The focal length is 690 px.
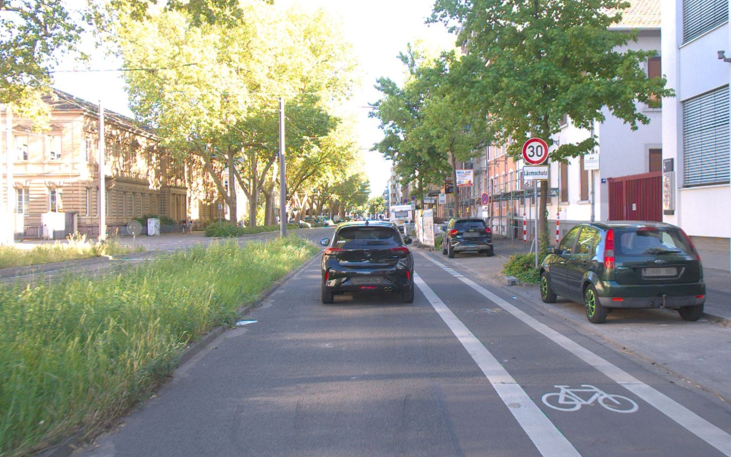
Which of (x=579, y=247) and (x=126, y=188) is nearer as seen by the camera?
(x=579, y=247)

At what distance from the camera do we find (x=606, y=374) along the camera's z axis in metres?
6.85

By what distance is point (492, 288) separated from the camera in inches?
610

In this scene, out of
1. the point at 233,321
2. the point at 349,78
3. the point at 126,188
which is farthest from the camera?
the point at 349,78

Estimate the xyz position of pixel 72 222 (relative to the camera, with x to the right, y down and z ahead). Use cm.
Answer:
(-2396, -49, 5728)

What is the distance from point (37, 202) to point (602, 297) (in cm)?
5698

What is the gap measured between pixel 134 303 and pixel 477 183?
162 feet

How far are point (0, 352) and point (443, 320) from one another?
6.75 m

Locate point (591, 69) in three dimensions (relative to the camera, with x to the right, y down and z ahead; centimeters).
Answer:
(555, -372, 1679)

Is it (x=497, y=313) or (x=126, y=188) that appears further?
(x=126, y=188)

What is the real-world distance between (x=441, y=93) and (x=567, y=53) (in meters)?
3.18

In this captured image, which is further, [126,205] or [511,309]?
[126,205]

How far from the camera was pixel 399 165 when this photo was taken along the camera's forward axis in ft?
172

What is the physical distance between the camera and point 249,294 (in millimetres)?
12208

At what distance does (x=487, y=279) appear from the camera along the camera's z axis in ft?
59.1

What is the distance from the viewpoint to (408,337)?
29.3ft

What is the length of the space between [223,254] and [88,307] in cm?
998

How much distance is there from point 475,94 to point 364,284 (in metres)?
6.02

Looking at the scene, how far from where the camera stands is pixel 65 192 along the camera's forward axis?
191ft

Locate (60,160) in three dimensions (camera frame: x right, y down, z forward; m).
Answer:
(-28.57, -6.09, 65.51)

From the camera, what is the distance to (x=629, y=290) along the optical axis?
31.8ft

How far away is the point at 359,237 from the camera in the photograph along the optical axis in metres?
12.1

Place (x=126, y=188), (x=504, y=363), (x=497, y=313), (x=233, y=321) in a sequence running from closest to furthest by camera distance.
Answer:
1. (x=504, y=363)
2. (x=233, y=321)
3. (x=497, y=313)
4. (x=126, y=188)
